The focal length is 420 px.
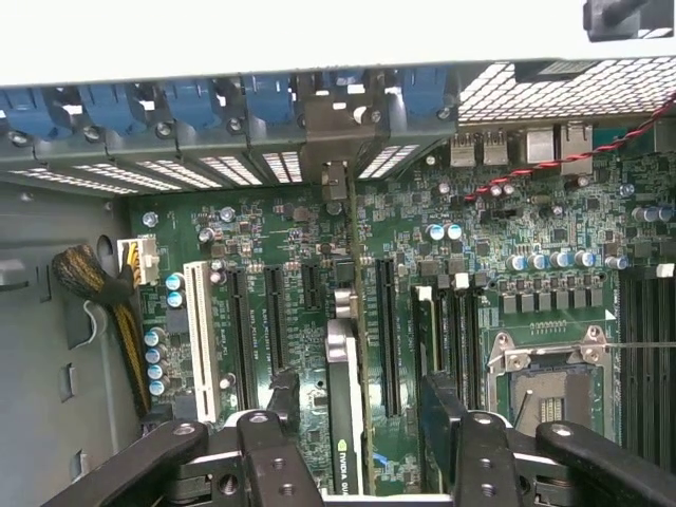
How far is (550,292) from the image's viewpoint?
0.783ft

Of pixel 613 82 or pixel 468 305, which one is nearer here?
pixel 613 82

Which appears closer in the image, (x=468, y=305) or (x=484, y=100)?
(x=484, y=100)

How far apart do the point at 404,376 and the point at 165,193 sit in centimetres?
16.7

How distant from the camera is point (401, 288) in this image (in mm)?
235

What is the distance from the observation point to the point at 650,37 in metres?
0.084

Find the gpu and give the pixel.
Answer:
[344, 455]

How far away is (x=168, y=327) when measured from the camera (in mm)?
225

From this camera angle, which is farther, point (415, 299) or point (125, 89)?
point (415, 299)

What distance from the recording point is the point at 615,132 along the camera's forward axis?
0.223 m

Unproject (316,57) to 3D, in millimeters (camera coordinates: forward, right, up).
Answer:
(80, -4, 39)

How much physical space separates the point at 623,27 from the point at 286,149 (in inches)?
3.44

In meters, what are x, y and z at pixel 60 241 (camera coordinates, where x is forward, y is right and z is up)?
(0.172, -0.115, 0.007)

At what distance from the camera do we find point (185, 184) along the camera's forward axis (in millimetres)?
196

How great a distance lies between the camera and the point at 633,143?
0.228m

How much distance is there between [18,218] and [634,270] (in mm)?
300

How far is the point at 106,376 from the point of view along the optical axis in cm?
20.1

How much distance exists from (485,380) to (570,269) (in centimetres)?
8.1
